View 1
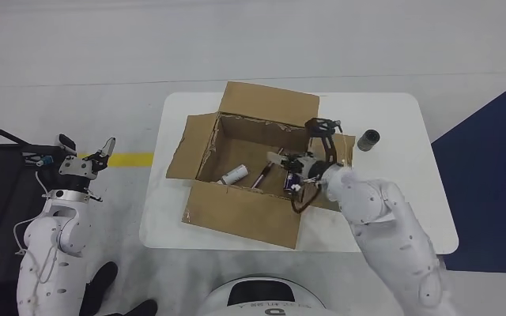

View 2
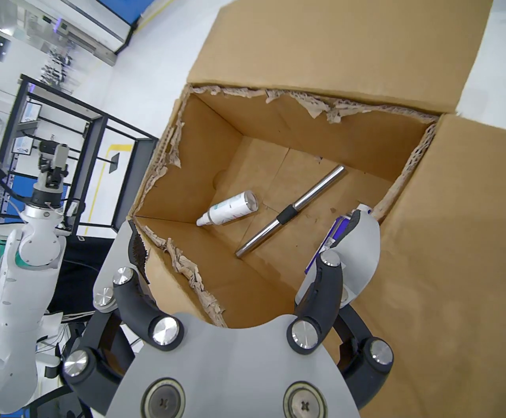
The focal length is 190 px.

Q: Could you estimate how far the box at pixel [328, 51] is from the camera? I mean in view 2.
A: 0.156 m
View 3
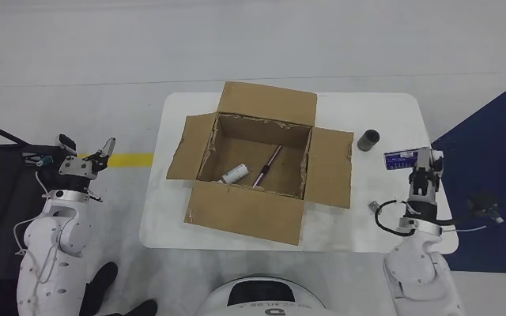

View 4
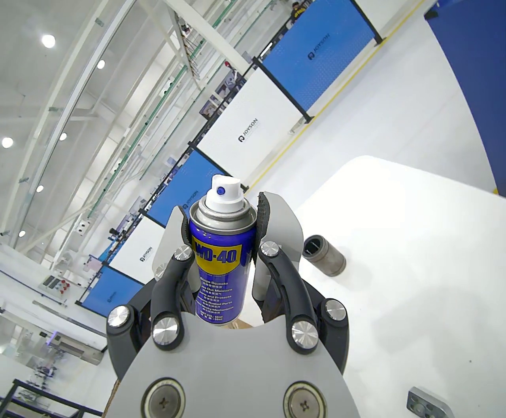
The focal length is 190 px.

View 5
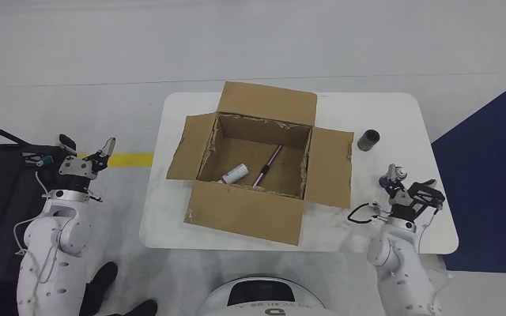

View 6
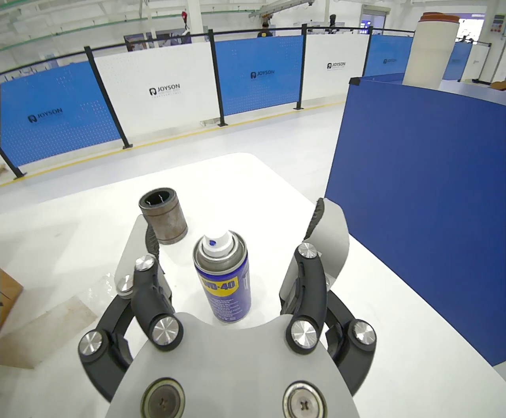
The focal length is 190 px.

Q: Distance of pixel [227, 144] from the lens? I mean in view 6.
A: 2.287 m
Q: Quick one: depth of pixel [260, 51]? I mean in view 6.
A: 2.441 m
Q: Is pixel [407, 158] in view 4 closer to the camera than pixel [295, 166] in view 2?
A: Nope
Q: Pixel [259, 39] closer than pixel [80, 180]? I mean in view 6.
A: Nope
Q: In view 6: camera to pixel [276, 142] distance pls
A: 2.198 m
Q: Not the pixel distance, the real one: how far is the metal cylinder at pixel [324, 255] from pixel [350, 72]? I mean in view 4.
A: 3.175 m
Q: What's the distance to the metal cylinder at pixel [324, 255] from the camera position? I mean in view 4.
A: 0.325 m
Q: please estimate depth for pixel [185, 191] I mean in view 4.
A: 3.001 m
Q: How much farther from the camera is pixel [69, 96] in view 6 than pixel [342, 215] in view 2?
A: 1.742 m
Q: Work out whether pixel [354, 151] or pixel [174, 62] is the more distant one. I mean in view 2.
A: Pixel [174, 62]
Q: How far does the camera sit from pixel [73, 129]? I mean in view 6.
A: 2.178 m
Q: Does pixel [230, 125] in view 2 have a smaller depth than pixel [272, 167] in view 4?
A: Yep
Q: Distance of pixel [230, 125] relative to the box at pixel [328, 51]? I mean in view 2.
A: 0.240 m
